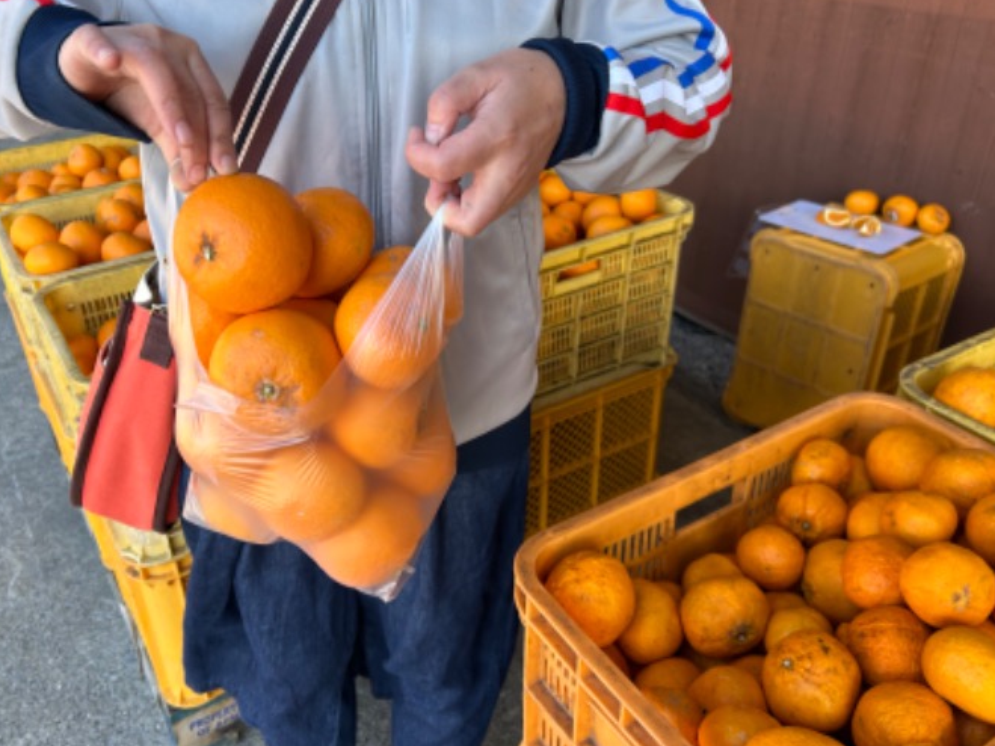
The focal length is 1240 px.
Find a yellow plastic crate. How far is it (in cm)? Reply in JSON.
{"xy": [835, 319], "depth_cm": 185.1}
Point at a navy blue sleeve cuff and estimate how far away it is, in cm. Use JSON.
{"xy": [52, 79], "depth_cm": 84.0}
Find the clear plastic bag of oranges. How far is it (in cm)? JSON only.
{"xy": [317, 396], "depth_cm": 82.2}
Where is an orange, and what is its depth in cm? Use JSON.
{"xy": [242, 242], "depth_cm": 78.9}
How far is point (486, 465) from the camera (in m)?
1.090
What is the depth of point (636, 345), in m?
1.706
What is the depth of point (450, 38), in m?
0.925
